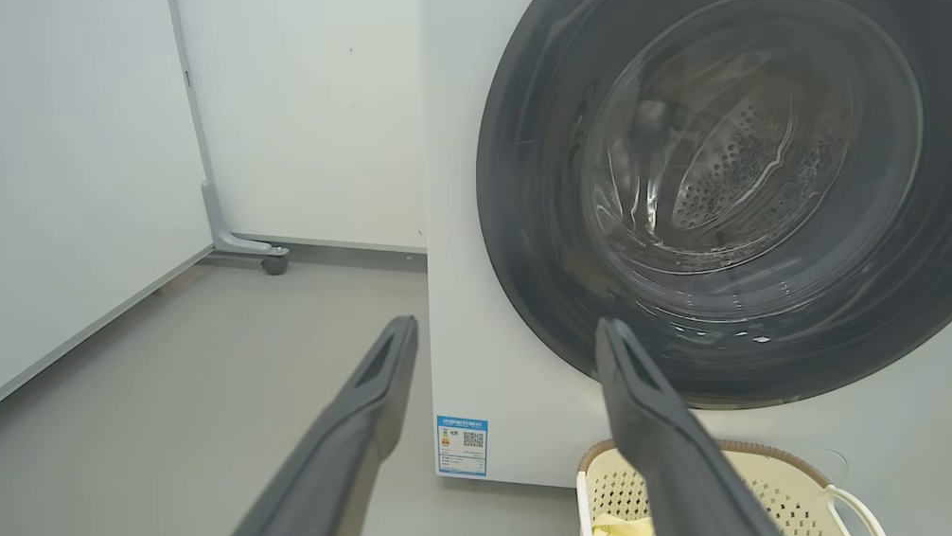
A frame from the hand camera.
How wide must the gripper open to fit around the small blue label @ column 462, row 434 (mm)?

I'd say 63 millimetres.

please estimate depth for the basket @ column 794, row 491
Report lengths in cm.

52.4 centimetres from the camera.

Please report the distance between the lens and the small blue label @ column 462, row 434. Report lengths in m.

Estimated at 0.581 metres.

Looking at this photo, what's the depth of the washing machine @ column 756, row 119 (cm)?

43.6 centimetres or so.

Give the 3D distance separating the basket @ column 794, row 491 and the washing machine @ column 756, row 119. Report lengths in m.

They're about 0.416 metres apart.

